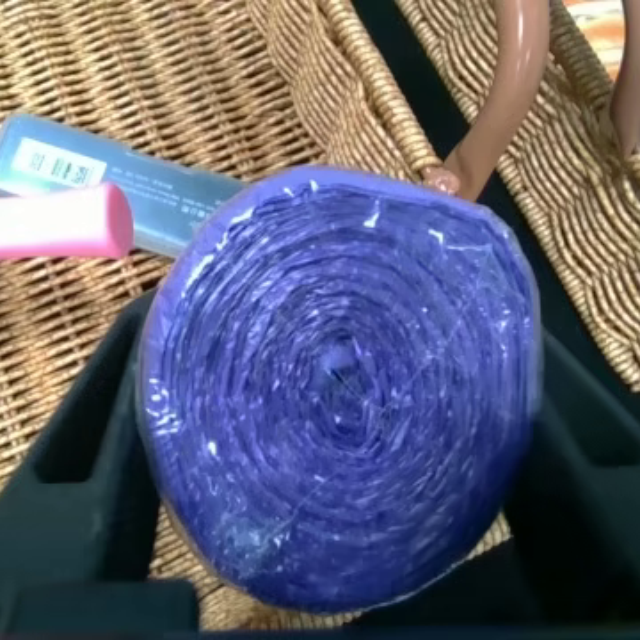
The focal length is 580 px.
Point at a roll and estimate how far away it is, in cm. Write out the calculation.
Position in the image: (342, 345)
Endpoints: (141, 349), (528, 436)
Apparent size = sqrt((528 - 141)^2 + (436 - 349)^2) = 397 px
True size: about 5.7 cm
Distance = focal length * true size / apparent size = 580 * 5.7 / 397 = 8.3 cm
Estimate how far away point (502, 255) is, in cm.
8.1
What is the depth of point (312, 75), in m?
0.223
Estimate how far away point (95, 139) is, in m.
0.220
